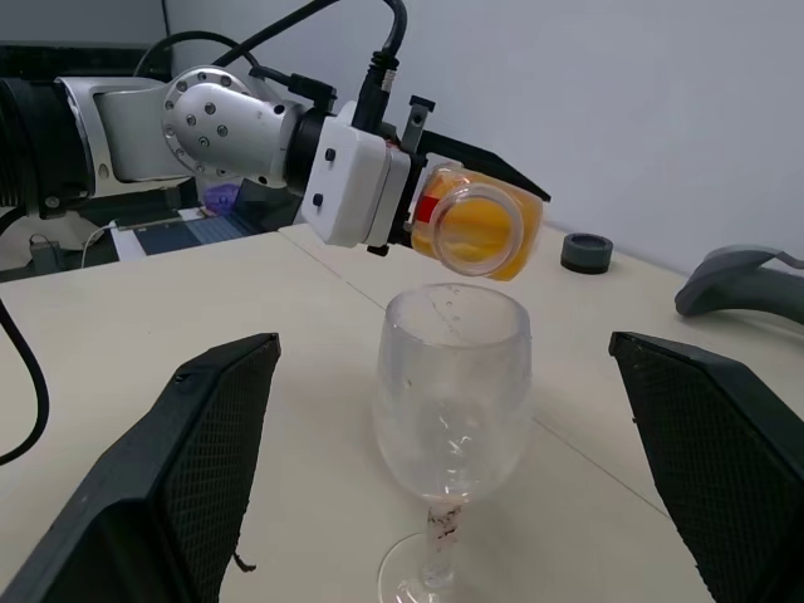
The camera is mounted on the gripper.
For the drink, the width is 2.2 inches.
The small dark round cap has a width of 2.5 inches.
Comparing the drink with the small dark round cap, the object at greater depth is the small dark round cap.
